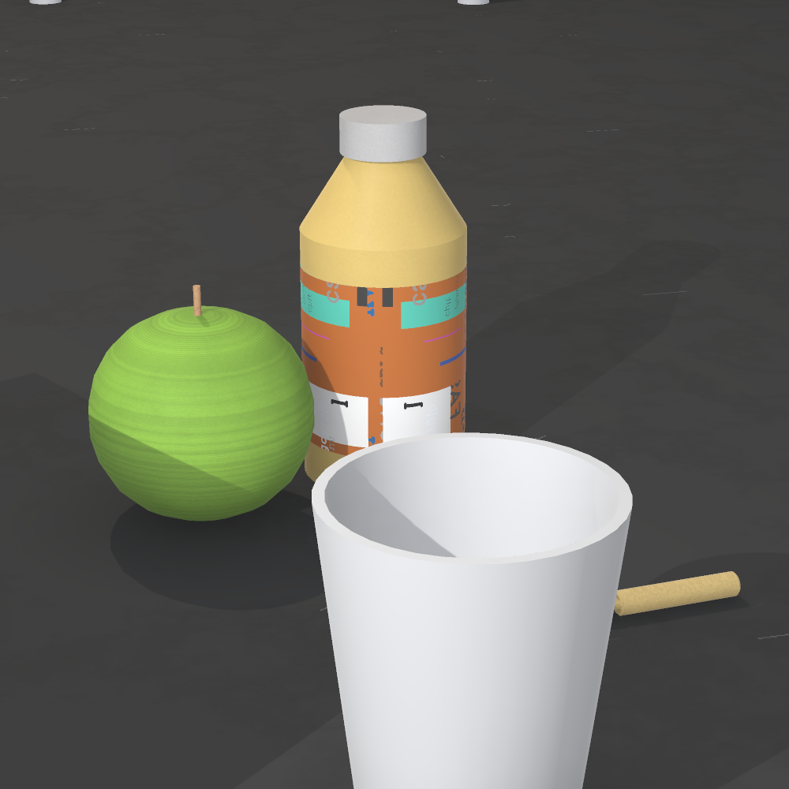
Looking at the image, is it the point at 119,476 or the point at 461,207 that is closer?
the point at 119,476

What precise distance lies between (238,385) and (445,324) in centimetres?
8.2

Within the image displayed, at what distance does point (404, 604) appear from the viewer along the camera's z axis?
408mm

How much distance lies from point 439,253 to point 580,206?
0.40 m

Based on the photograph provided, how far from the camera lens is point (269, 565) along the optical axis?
0.61 m

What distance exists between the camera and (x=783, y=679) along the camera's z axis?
1.784 feet

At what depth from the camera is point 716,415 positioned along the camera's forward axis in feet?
2.42

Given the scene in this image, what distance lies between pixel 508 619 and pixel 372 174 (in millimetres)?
264

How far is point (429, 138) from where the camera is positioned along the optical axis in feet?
3.86

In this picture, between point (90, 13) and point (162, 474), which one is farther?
point (90, 13)

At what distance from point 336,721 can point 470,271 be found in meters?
0.42

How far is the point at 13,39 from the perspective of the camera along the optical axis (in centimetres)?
149.3

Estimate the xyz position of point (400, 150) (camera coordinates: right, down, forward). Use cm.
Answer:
(0.2, -8.3, 63.5)

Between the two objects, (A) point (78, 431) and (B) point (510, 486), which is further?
(A) point (78, 431)

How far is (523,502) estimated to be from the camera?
1.528 ft

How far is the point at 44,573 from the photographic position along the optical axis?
60.9 cm

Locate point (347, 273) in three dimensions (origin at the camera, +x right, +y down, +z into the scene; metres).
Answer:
(-0.016, -0.041, 0.637)

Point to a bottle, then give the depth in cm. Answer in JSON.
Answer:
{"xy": [383, 292], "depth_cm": 63.6}
